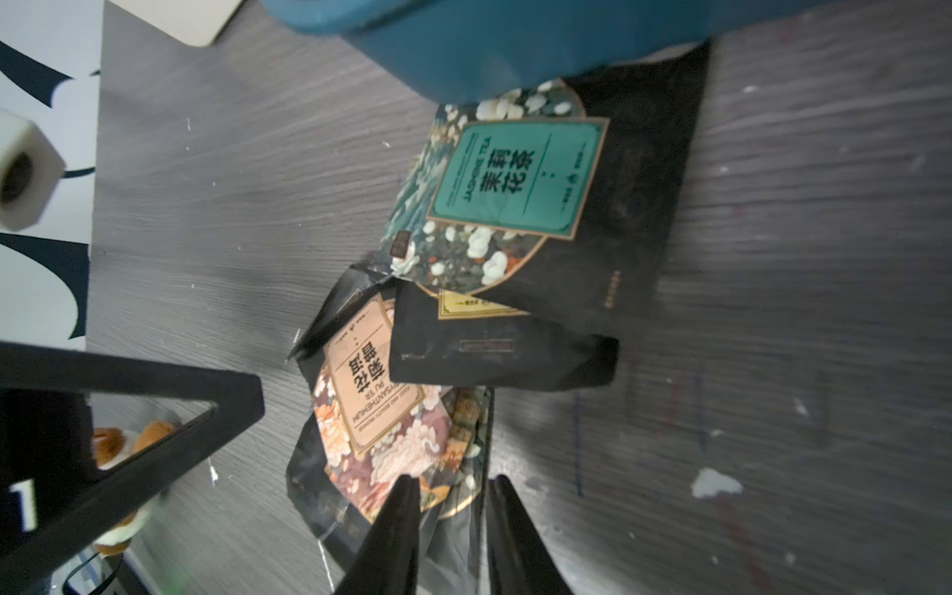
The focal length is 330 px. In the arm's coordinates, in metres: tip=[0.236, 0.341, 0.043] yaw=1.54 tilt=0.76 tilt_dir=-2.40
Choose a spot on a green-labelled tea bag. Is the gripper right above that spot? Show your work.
Green-labelled tea bag: at (514, 174)
Where the gripper would land: (504, 457)
Offset right in the picture ≈ 0.012 m
Offset up in the picture ≈ 0.085 m
Picture right, in the arm's axes = (cos(yaw), sin(yaw)) = (cos(1.54), sin(1.54)) = (0.031, 1.000)
Picture up, in the arm's axes = (-sin(yaw), cos(yaw)) = (-1.000, 0.031)
Move = offset right × picture right + offset up × picture up = 0.012 × (0.031, 1.000) + 0.085 × (-1.000, 0.031) = (-0.085, 0.015) m
Goal = tip + move = (0.236, 0.341) + (-0.085, 0.015) = (0.151, 0.356) m
Distance to move = √((-0.085)² + 0.015²) = 0.086 m
Lined up (within 0.02 m)? 0.086 ≥ 0.02, so no
